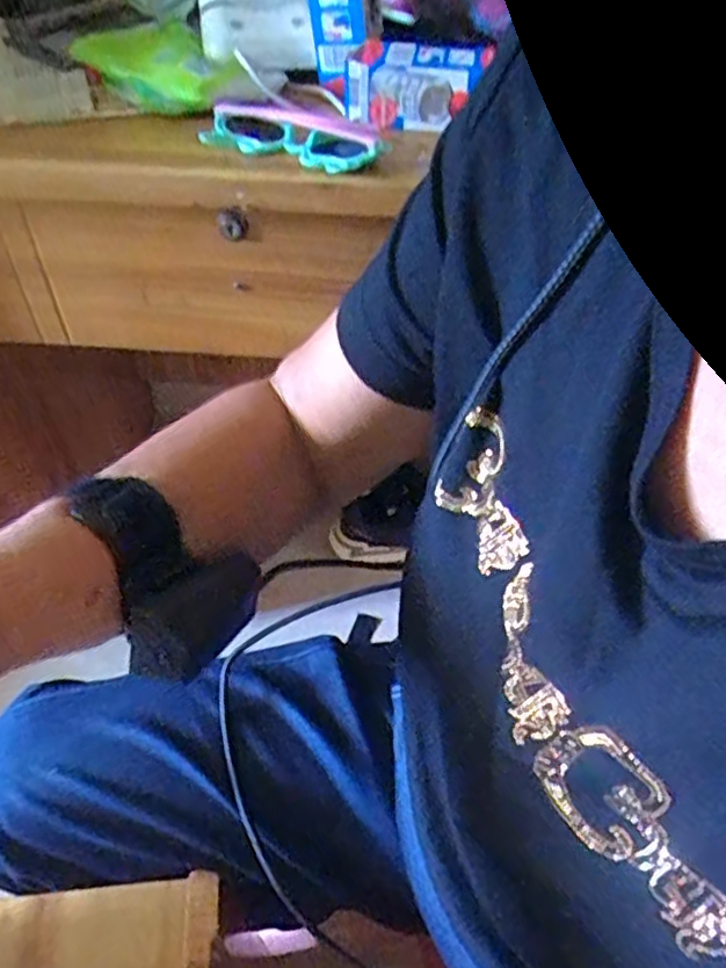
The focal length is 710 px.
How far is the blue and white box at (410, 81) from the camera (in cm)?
50.8
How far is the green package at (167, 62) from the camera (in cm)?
53.8
